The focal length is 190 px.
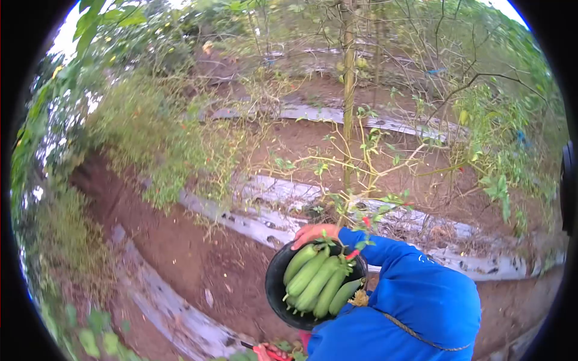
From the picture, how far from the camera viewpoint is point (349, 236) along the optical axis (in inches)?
18.22

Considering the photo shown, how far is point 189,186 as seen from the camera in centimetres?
176.6

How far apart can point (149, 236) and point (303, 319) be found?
7.227 ft

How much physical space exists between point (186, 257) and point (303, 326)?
1.569 metres

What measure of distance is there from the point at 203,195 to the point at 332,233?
1300 millimetres

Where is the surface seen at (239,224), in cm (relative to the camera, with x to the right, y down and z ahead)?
(-45.3, 30.0, 150.3)

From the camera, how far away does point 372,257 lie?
395mm

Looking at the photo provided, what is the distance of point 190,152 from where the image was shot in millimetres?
1032

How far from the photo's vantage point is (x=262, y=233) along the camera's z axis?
1.437 metres

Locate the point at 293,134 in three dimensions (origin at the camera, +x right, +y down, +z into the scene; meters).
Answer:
(0.007, -0.667, 2.191)

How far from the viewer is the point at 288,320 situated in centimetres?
45.3

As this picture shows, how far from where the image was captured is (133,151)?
1.153 m

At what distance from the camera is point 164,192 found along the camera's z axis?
998 millimetres

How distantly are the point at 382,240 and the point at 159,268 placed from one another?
6.698 ft

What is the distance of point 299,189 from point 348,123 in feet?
3.315

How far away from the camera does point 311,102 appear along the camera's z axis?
2232 millimetres

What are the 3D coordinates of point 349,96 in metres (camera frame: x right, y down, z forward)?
(0.175, -0.285, 0.502)
